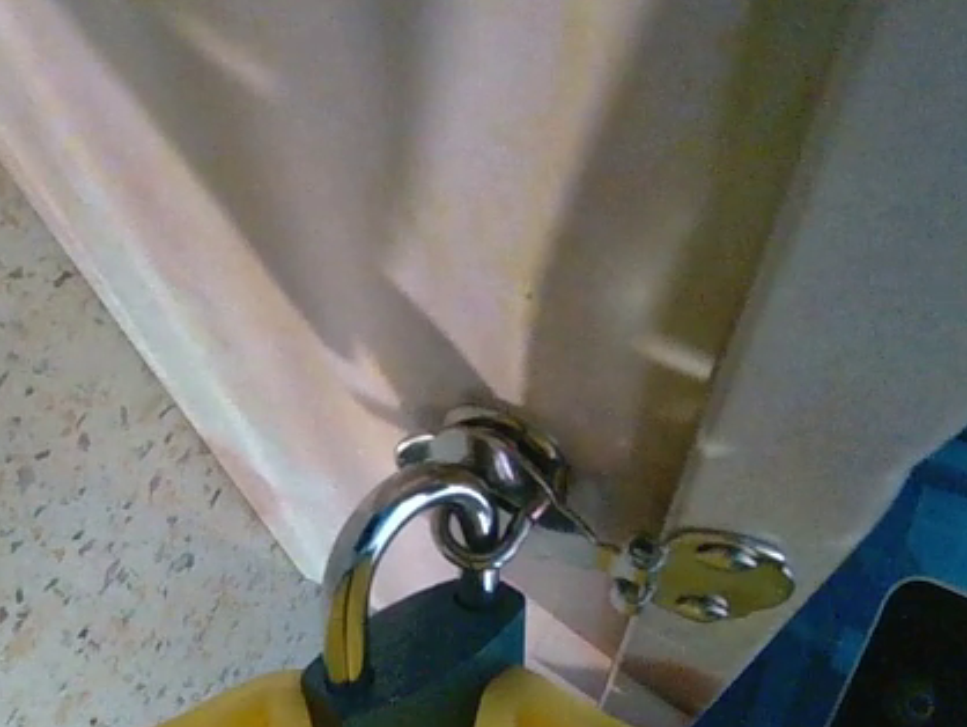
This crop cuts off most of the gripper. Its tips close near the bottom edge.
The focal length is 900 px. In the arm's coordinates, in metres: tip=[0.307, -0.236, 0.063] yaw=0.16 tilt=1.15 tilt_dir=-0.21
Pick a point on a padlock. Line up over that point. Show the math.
Padlock: at (415, 702)
Going straight down, the gripper lands at: (4, 540)
Error right in the image ≈ -0.001 m
Error up in the image ≈ 0.009 m (measured parallel to the ground, though from here the point appears below the landing spot)
Image right, in the arm's axes = (cos(yaw), sin(yaw)) = (cos(0.16), sin(0.16)) = (0.987, 0.159)
Image up, in the arm's axes = (-sin(yaw), cos(yaw)) = (-0.159, 0.987)
Move = error right × image right + error up × image up = -0.001 × (0.987, 0.159) + 0.009 × (-0.159, 0.987) = (-0.002, 0.009) m
Target = tip + move = (0.307, -0.236) + (-0.002, 0.009) = (0.305, -0.227) m
Length of the move = √((-0.002)² + 0.009²) = 0.009 m
Lined up to begin with (within 0.02 m)? 0.009 < 0.02, so yes
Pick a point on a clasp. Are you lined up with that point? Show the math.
Clasp: at (486, 448)
Going straight down, the gripper lands at: (4, 540)
Error right in the image ≈ 0.021 m
Error up in the image ≈ 0.022 m
Image right, in the arm's axes = (cos(yaw), sin(yaw)) = (cos(0.16), sin(0.16)) = (0.987, 0.159)
Image up, in the arm's axes = (-sin(yaw), cos(yaw)) = (-0.159, 0.987)
Move = error right × image right + error up × image up = 0.021 × (0.987, 0.159) + 0.022 × (-0.159, 0.987) = (0.017, 0.025) m
Target = tip + move = (0.307, -0.236) + (0.017, 0.025) = (0.324, -0.211) m
Length of the move = √(0.017² + 0.025²) = 0.030 m
Lined up (within 0.02 m)? 0.030 ≥ 0.02, so no
